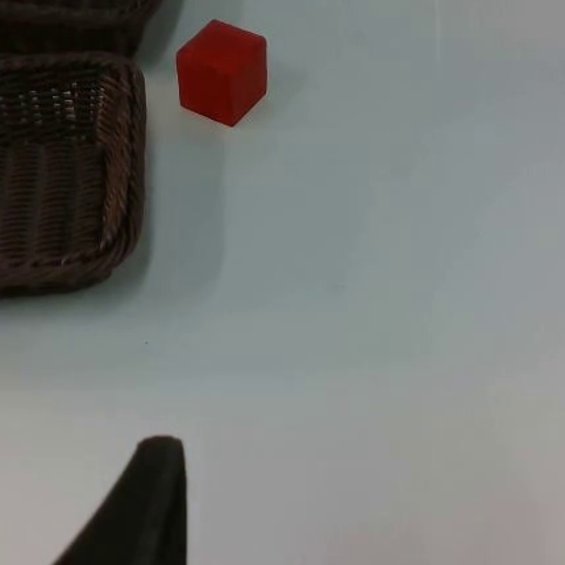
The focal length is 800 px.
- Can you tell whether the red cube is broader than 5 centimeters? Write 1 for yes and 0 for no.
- 1
